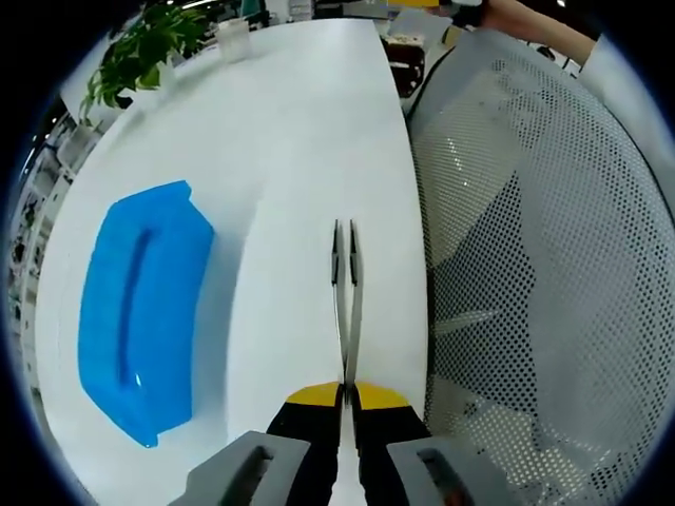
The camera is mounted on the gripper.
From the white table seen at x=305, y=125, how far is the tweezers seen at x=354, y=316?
19.8 centimetres
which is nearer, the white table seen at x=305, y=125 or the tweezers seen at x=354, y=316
the tweezers
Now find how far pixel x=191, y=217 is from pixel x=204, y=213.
4.8 centimetres
